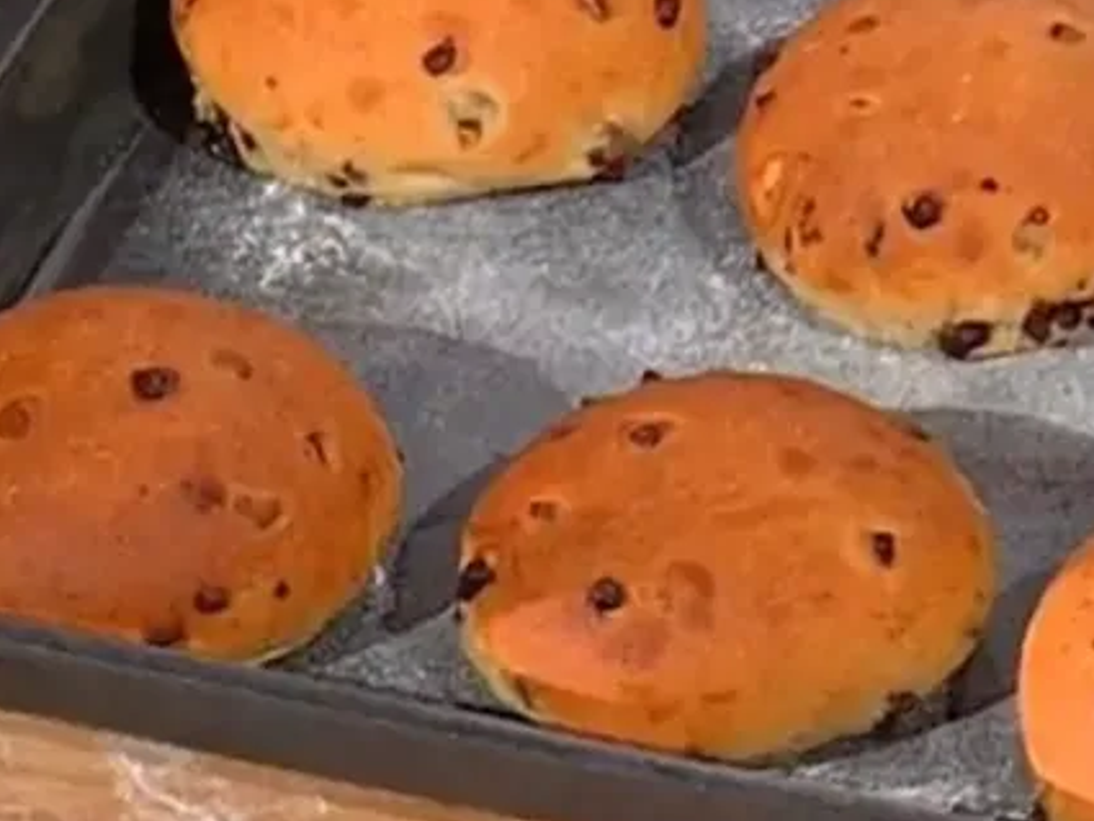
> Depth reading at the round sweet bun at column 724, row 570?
Its depth is about 113 centimeters.
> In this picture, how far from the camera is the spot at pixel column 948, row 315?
The spot at pixel column 948, row 315 sits about 121 centimeters away.
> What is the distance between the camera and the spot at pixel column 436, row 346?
It's roughly 122 centimeters from the lens.
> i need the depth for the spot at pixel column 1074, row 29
Looks like 123 centimeters.
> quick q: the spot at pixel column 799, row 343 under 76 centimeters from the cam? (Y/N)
N.
